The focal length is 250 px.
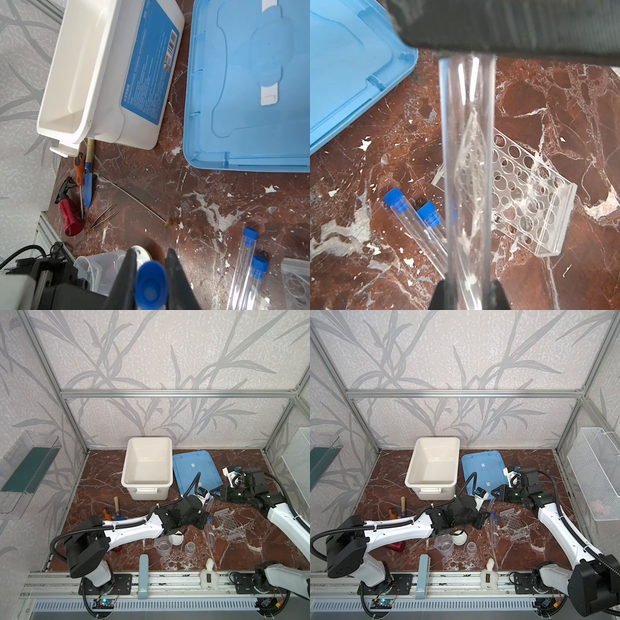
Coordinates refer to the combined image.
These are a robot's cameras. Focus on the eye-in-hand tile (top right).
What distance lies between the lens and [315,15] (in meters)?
0.27

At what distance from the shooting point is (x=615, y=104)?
39.9cm

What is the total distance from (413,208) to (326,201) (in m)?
0.07

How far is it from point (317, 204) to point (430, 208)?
95 mm

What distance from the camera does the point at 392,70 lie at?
283 mm

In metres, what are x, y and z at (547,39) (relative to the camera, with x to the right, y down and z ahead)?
(0.016, -0.021, 0.049)

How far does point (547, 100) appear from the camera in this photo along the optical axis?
0.35 meters

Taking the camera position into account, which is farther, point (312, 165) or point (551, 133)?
point (551, 133)

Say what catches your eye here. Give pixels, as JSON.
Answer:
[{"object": "clear test tube", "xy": [465, 161]}]

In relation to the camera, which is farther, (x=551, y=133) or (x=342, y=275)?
(x=551, y=133)

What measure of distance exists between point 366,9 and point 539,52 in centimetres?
31.1

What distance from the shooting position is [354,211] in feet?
0.74

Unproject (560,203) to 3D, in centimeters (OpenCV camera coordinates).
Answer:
(11.3, 5.3, 29.5)

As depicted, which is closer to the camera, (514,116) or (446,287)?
(446,287)

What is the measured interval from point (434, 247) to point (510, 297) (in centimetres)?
8.6

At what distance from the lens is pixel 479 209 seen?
83 mm

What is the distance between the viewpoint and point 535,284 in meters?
0.25

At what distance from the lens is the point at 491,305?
7.8 cm
